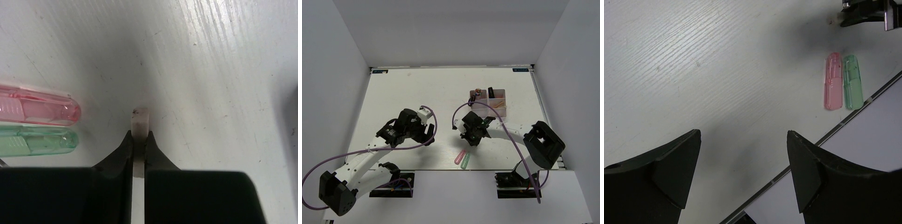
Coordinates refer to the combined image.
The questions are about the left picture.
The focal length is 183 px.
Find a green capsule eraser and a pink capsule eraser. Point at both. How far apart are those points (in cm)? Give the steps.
Green capsule eraser: pixel (42, 140), depth ≈ 14.3 cm
Pink capsule eraser: pixel (42, 108), depth ≈ 12.8 cm
Difference in the image plane ≈ 2.6 cm
Depth difference = 14.3 − 12.8 = 1.5 cm
Straight-line distance = √(difference in the image plane² + depth difference²) = √(2.6² + 1.5²) = 3.0 cm
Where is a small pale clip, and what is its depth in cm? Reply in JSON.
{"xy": [140, 122], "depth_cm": 12.7}
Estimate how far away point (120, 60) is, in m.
0.119
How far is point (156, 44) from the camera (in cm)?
11.4
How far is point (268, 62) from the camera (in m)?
0.118
